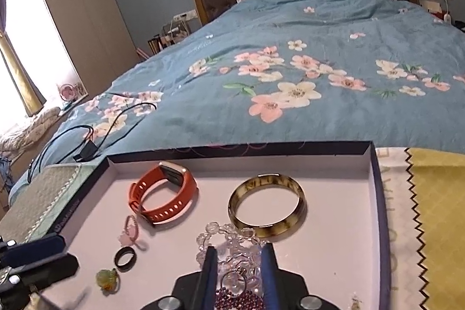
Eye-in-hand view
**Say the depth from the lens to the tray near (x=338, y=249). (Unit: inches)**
Approximately 6.7 in.

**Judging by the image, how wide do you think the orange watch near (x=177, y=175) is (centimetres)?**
About 6.2 cm, judging by the image.

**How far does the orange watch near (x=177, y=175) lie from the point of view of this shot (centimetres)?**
Close to 24.6 cm.

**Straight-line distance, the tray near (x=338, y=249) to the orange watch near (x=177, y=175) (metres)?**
Approximately 0.157 m.

